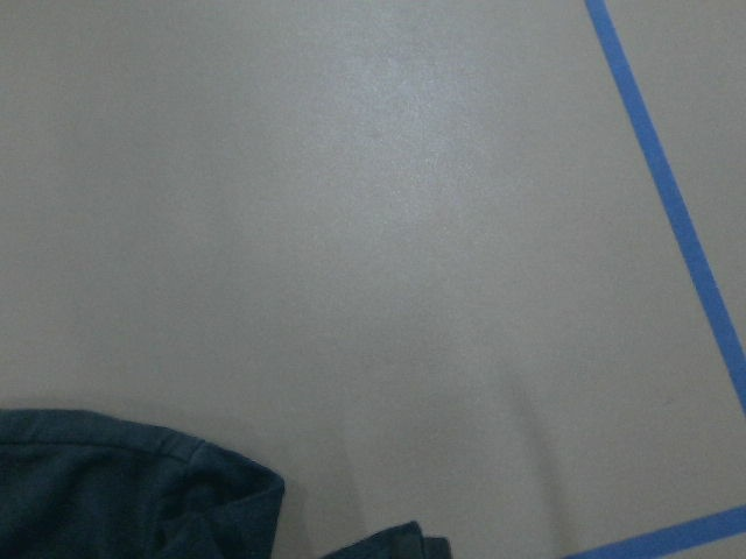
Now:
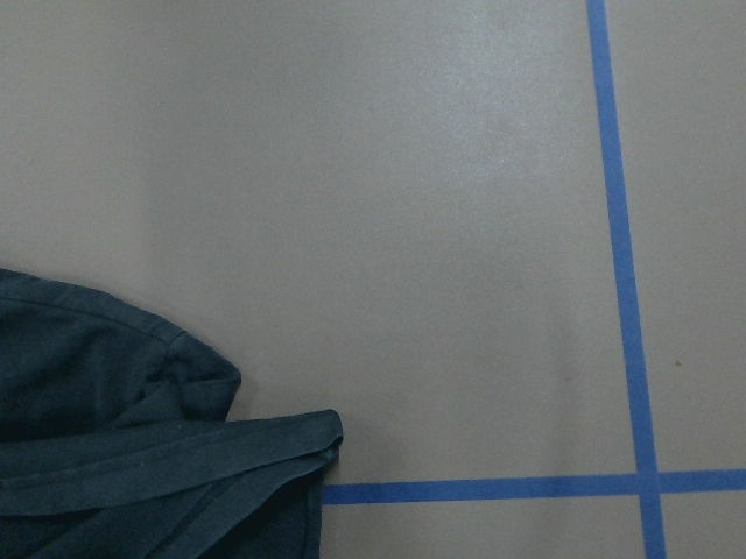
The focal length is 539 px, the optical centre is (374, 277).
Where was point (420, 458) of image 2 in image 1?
[524, 538]
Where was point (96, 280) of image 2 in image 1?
[73, 397]
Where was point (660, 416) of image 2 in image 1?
out of view
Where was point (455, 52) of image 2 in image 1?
[454, 63]
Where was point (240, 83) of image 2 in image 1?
[216, 131]
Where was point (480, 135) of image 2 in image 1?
[504, 147]
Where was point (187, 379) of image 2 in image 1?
[216, 501]
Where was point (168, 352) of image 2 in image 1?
[186, 472]
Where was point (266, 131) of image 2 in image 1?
[257, 181]
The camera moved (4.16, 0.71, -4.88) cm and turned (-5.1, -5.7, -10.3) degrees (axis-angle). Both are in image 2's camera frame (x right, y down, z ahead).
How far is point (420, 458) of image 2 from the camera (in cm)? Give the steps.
In image 1: (524, 538)
Lens distortion: small
With the camera's turn undone = (524, 538) rotated by (5.1, 5.7, 10.3) degrees = (531, 514)
Parallax in x = 531 - 420 = 111 px
Pixels from centre = 531 - 374 = 157 px
Depth = (focal length · move right - pixels from centre · move ahead) / parallax = (539 · 4.16 - 157 · (-4.88)) / 111 = (2242.24 - (-766.16)) / 111 = 3008.4 / 111 = 27.1 cm
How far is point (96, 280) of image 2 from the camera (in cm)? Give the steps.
In image 1: (73, 397)
Lens distortion: small
With the camera's turn undone = (73, 397) rotated by (5.1, 5.7, 10.3) degrees = (131, 296)
Parallax in x = 131 - 96 = 35 px
Pixels from centre = 131 - 374 = -243 px
Depth = (focal length · move right - pixels from centre · move ahead) / parallax = (539 · 4.16 - (-243) · (-4.88)) / 35 = (2242.24 - 1185.84) / 35 = 1056.4 / 35 = 30.2 cm
